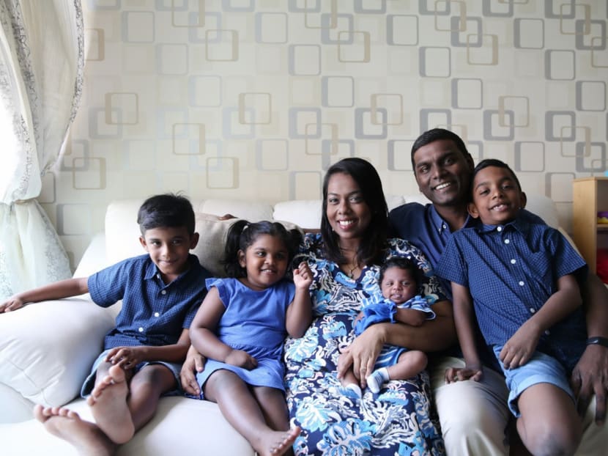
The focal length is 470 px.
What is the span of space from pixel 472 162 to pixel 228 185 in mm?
1255

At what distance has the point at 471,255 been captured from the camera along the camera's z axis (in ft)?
4.91

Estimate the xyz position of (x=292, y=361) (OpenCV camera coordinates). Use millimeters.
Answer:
(-34, 399, 1412)

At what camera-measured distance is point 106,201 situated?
2.44 metres

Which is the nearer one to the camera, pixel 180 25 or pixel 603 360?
pixel 603 360

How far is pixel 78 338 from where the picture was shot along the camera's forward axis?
1.39 m

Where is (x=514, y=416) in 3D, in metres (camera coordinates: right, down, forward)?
(0.56, 0.50, 1.26)

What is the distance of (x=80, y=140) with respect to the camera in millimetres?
2410

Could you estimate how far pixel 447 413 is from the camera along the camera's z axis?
118cm

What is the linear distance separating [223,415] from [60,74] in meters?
1.82

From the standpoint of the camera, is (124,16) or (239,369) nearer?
(239,369)

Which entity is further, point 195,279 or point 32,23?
point 32,23

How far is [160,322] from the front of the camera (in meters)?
1.54

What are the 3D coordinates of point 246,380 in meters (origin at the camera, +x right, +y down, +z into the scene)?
(-0.16, 0.43, 1.33)

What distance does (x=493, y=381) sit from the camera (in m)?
1.34

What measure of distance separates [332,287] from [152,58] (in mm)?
1629

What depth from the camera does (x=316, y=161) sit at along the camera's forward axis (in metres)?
2.50

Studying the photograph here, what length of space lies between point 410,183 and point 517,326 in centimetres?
129

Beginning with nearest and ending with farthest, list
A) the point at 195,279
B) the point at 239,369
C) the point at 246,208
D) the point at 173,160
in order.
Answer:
the point at 239,369, the point at 195,279, the point at 246,208, the point at 173,160

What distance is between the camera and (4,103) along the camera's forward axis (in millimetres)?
1893

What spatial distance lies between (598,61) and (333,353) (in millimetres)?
2349

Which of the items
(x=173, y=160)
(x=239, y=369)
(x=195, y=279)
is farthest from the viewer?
(x=173, y=160)

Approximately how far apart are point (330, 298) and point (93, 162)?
1.57 m
